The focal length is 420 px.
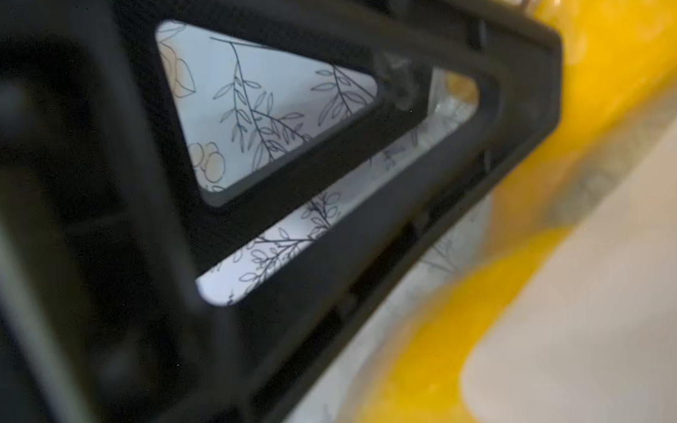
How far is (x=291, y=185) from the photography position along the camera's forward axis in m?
0.10

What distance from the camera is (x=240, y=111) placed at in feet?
0.47

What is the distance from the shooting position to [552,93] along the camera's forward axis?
73 mm

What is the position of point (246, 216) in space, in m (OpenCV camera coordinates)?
(-0.019, 0.001, 0.093)

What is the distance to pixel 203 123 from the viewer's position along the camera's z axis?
0.498ft

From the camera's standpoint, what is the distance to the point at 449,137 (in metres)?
0.07

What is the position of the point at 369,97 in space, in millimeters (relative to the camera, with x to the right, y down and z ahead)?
(10, -30, 122)

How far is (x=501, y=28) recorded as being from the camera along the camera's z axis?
65 millimetres

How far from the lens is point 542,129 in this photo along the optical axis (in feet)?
0.24

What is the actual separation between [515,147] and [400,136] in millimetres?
41

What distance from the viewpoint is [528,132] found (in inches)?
2.81

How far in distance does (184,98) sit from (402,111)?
0.09 metres

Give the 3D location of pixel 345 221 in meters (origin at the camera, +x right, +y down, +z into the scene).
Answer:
(0.001, 0.001, 0.061)

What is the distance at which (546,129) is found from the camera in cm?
7.3
